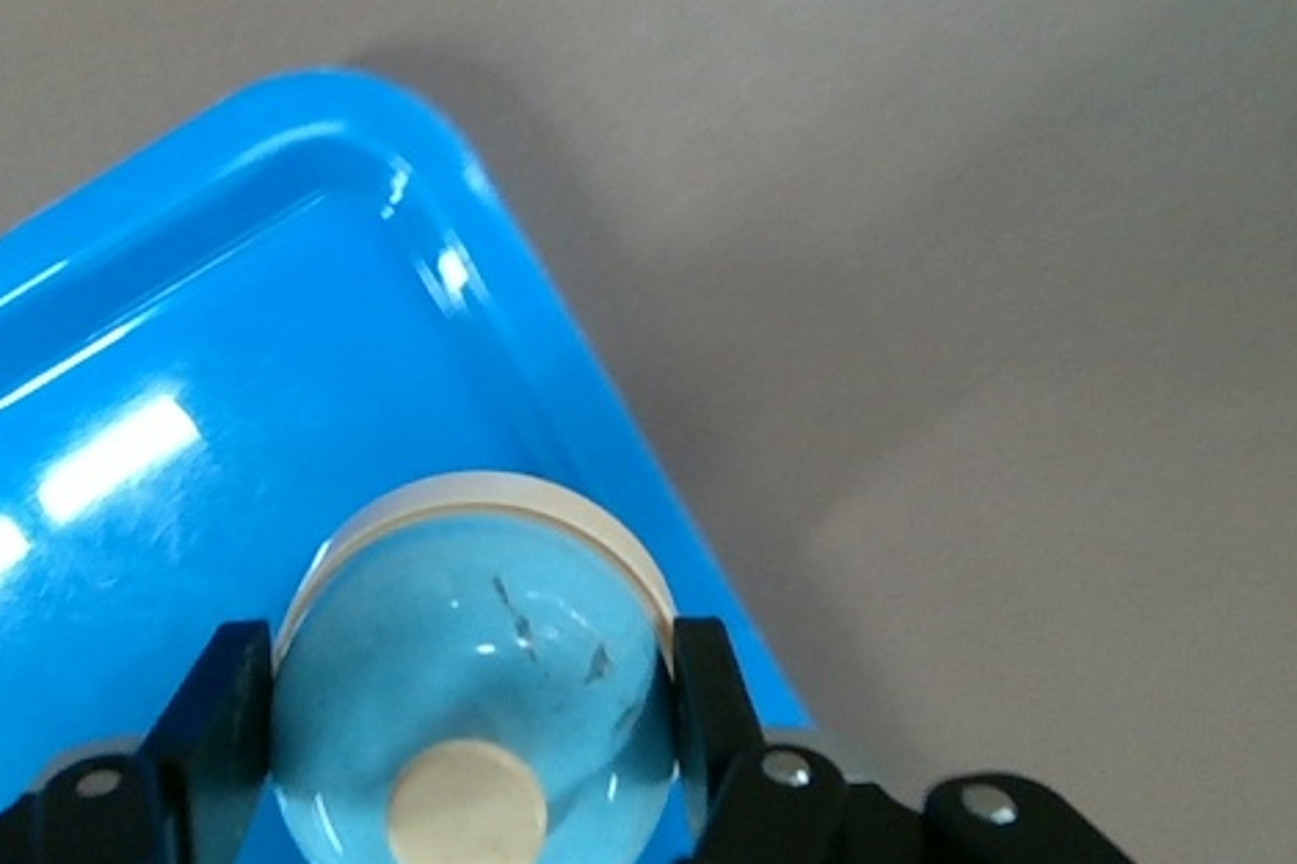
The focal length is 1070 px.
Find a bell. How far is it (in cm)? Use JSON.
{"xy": [456, 696], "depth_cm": 12.6}
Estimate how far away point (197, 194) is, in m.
0.216
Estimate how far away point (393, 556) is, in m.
0.138
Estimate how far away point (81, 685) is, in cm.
25.4
